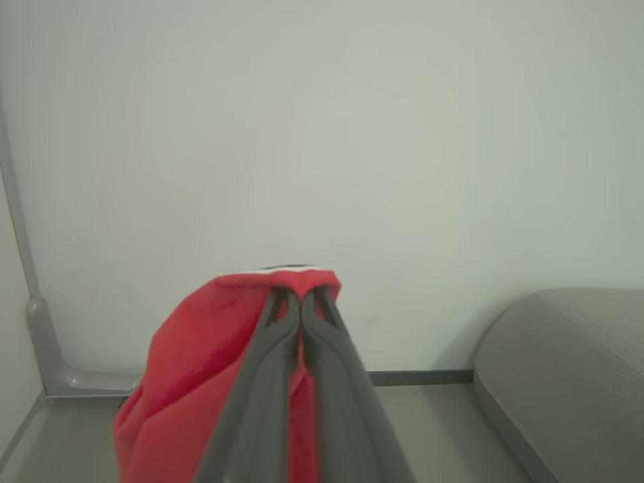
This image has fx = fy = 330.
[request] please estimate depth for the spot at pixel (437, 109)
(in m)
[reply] 0.507 m
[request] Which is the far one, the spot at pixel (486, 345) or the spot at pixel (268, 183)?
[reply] the spot at pixel (486, 345)
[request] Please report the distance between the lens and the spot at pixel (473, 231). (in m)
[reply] 0.628 m
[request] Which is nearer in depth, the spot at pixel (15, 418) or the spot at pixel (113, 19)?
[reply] the spot at pixel (113, 19)
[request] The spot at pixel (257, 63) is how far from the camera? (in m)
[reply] 0.431 m
